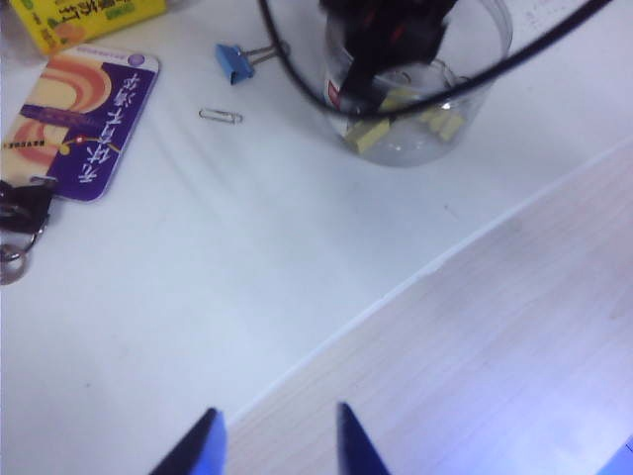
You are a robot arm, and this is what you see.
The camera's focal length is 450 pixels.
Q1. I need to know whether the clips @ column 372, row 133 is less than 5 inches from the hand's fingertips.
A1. No.

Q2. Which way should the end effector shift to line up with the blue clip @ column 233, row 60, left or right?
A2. I'm going with left.

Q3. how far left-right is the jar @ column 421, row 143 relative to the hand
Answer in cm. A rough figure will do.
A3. For the jar @ column 421, row 143: 7 centimeters right.

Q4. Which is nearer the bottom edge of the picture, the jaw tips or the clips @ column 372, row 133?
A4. The jaw tips are nearer the bottom of the picture than the clips @ column 372, row 133.

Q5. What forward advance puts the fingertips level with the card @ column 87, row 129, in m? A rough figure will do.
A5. Approx. 0.20 meters.

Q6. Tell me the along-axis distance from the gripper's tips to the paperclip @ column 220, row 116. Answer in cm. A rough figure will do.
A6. Approx. 22 centimeters.

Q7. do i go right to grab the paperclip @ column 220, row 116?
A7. No.

